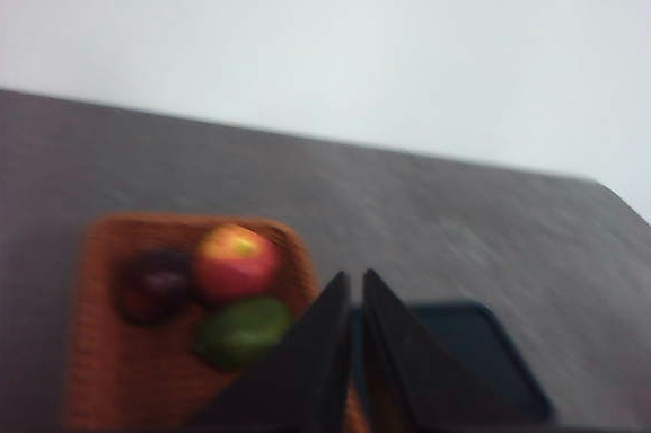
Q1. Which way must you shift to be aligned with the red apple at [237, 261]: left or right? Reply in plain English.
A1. Aligning the TCP with the red apple at [237, 261] requires a shift to the left.

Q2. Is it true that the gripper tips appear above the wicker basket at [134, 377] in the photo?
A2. Yes.

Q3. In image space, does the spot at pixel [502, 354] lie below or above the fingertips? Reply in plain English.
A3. The spot at pixel [502, 354] appears below the fingertips in the image.

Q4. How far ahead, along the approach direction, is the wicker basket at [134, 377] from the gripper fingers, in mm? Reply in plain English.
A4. The fingertips would draw level with the wicker basket after a forward move of 207 mm.

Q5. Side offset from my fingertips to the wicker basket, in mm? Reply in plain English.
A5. Lining my fingers up with the wicker basket takes a sideways move of 171 mm to the left.

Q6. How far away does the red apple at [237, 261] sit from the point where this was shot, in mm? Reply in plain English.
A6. The depth of the red apple at [237, 261] is 444 mm.

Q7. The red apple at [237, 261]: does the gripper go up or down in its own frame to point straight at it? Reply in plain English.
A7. To aim directly at the red apple at [237, 261], the end effector must shift, in its own frame, down.

